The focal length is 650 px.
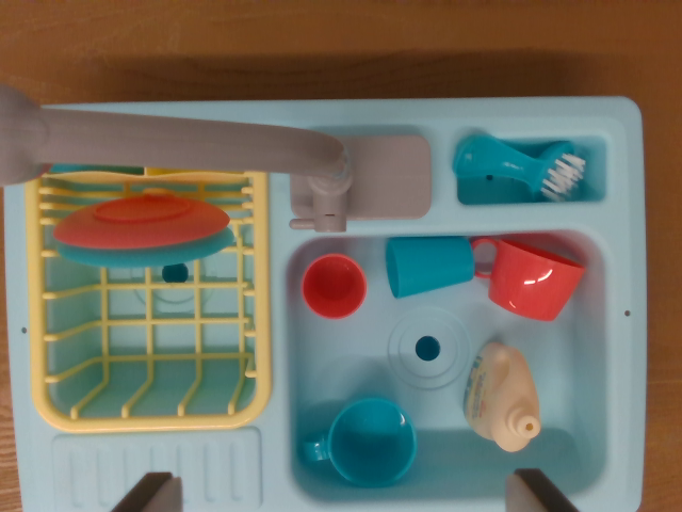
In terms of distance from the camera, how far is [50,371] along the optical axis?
39.3 centimetres

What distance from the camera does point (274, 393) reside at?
39.8 centimetres

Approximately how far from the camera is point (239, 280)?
44.8cm

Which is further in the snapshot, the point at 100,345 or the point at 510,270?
the point at 100,345

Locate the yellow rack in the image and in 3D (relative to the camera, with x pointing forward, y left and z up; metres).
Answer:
(64,411), at (0.390, 0.167, -0.088)

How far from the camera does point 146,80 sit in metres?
0.492

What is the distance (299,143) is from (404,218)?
0.150 m

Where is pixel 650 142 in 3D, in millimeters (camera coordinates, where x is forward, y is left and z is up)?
(496, -230, 91)

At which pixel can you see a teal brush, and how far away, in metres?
[516, 169], 0.407 metres

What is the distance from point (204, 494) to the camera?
39.9cm

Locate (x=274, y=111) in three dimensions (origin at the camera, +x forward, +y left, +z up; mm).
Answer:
(395, 43, 92)

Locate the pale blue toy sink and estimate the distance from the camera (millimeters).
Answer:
(607, 469), 411 millimeters

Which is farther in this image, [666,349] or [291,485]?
[666,349]

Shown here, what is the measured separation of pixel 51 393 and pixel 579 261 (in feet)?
1.122

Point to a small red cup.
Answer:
(334, 287)

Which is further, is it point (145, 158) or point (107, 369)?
point (107, 369)

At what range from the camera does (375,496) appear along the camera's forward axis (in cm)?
41.3

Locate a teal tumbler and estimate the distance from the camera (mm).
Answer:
(428, 267), 426 mm

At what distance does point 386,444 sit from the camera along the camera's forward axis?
45.4 centimetres

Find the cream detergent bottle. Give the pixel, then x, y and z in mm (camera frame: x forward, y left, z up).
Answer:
(502, 393), at (394, -95, -78)

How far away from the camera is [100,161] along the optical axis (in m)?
0.223

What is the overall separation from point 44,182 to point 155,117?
21.4 centimetres

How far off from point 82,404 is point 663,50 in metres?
0.477
